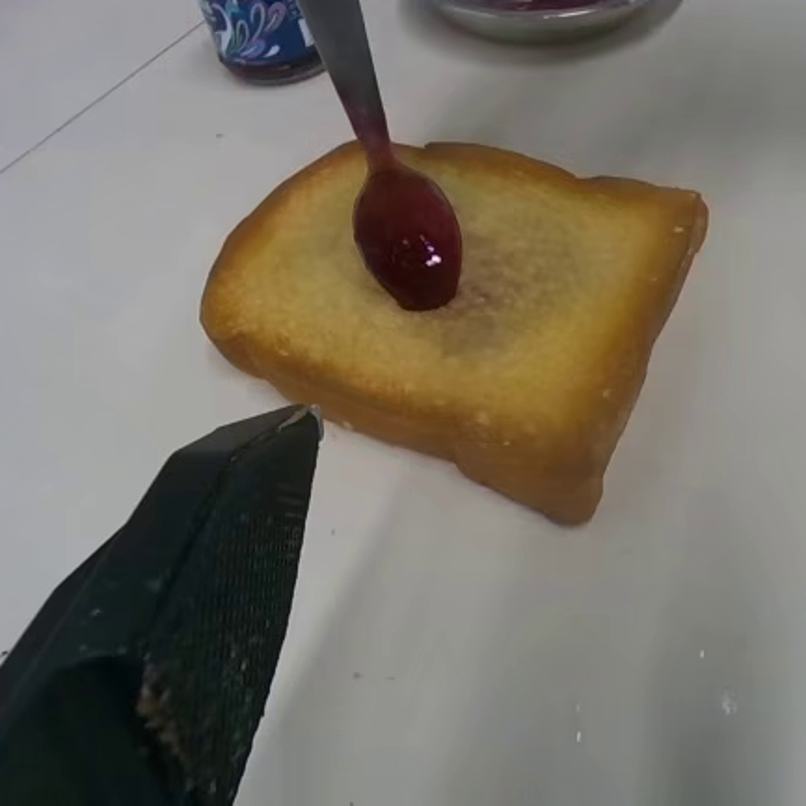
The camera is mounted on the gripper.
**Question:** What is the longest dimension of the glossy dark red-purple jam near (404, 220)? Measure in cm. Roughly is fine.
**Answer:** 4 cm

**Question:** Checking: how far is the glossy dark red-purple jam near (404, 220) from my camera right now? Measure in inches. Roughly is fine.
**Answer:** 8 in

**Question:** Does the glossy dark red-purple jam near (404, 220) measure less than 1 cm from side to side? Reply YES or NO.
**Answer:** NO

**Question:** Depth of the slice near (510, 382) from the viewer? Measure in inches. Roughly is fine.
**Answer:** 8 in

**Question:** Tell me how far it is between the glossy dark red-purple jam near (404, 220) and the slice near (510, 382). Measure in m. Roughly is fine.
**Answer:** 0.05 m

